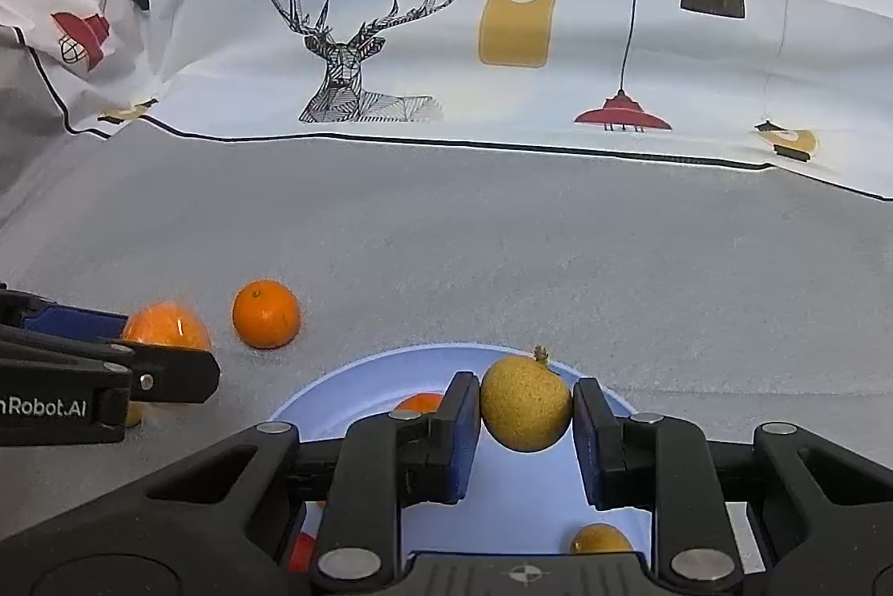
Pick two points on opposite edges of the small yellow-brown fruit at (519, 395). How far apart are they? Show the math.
Physical size ≈ 2.4 cm
Edge pixels: (498, 361), (550, 446)
Size in the image = √((550 − 498)² + (446 − 361)²) = 100 px
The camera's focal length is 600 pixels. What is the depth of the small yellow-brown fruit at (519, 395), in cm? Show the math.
Distance from the camera = focal length × physical size / size in the image = 600 × 2.4 / 100 = 14.4 cm
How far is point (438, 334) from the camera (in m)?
0.33
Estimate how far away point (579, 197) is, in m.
0.42
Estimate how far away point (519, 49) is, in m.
0.51
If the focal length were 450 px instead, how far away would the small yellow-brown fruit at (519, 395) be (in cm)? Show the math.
Distance from the camera = focal length × physical size / size in the image = 450 × 2.4 / 100 = 10.8 cm
